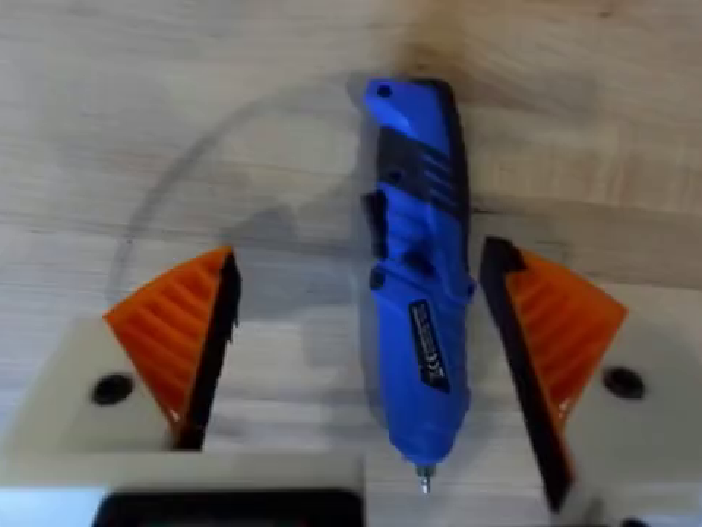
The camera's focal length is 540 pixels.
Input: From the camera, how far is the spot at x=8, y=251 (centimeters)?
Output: 28.3 cm.
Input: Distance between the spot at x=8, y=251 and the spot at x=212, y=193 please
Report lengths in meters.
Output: 0.111 m.
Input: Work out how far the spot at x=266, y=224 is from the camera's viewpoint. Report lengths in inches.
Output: 11.7 in.
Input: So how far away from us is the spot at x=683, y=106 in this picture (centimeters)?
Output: 31.6 cm.
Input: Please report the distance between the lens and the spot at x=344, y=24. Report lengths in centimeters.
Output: 28.7 cm.
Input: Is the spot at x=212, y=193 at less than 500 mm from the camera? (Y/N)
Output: Y.
